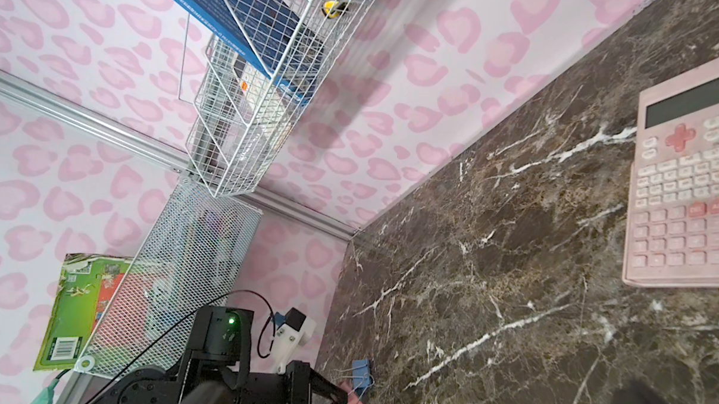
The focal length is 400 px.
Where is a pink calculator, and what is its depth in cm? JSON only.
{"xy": [690, 233], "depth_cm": 26.9}
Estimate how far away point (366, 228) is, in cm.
92.4
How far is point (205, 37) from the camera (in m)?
0.625
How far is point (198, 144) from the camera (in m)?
0.774
